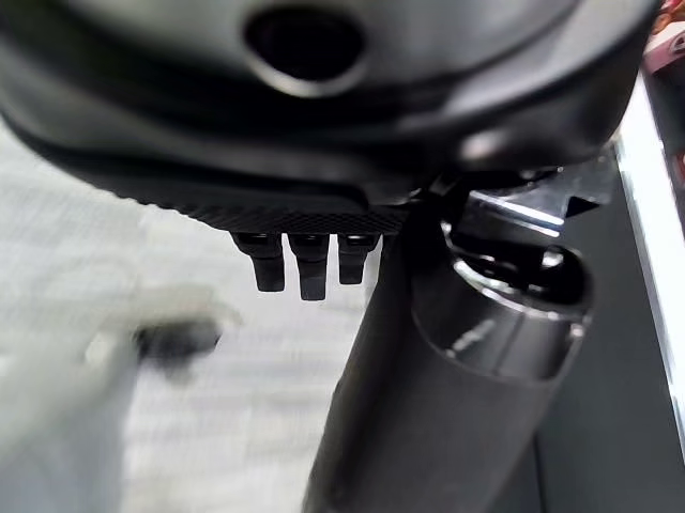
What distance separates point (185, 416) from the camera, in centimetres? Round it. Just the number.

57

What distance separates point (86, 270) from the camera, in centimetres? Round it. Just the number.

53

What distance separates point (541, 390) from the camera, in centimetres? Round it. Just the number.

6

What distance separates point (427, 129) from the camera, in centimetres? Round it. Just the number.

5

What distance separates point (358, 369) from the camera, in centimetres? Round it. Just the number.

9

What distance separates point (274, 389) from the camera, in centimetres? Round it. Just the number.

64

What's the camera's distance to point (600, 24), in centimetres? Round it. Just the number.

4

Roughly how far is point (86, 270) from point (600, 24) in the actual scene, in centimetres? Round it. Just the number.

69

